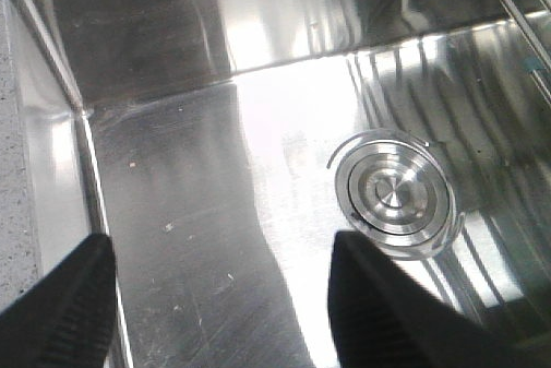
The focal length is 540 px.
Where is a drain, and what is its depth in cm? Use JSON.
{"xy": [395, 194], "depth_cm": 52.4}
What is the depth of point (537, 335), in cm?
47.4
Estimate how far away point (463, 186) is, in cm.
53.2
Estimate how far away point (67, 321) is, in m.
0.084
